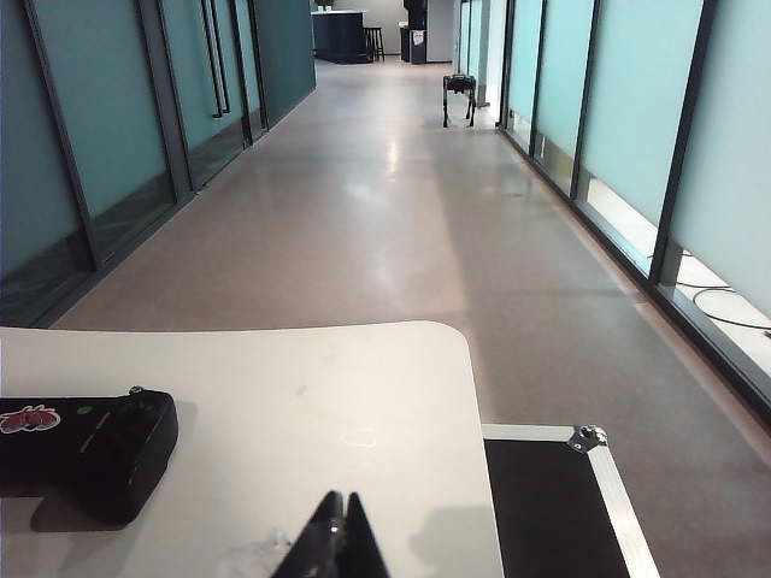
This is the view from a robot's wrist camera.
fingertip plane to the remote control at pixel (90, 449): 21 cm
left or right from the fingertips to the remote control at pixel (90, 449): left
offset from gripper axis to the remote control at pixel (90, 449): 22 cm left, 23 cm down
